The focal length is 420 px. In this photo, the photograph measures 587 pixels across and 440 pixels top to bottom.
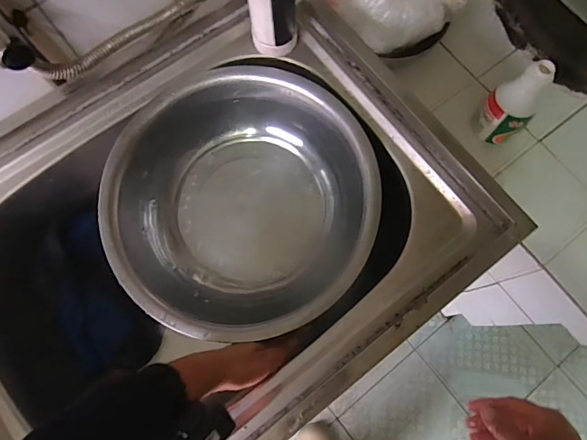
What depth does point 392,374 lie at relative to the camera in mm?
1228

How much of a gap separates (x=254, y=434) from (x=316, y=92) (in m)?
0.427

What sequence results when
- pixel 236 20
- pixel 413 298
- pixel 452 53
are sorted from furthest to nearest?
pixel 452 53 > pixel 236 20 > pixel 413 298

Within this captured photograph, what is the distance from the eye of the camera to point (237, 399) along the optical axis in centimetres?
46.7

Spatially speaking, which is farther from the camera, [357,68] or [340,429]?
[340,429]

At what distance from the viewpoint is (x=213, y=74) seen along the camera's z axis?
0.585 metres

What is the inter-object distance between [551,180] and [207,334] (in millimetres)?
608

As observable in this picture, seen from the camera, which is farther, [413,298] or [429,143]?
[429,143]

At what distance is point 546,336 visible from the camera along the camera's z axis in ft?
4.238

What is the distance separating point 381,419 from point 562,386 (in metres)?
0.581

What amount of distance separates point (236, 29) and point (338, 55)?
151 mm

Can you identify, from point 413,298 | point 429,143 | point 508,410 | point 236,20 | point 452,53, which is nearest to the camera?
point 508,410

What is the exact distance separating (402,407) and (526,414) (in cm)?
90.6

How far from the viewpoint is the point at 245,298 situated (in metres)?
0.541

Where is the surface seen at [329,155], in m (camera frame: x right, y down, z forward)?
(0.050, -0.090, 0.578)

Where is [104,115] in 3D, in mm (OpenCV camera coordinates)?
(-252, -140, 565)

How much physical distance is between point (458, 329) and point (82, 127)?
1169 millimetres

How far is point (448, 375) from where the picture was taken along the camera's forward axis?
4.058ft

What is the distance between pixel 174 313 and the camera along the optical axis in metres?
0.505

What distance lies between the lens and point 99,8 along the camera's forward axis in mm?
552

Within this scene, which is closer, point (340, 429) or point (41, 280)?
point (41, 280)

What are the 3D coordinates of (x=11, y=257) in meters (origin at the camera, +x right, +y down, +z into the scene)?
(-0.366, 0.048, 0.554)

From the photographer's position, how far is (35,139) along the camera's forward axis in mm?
551
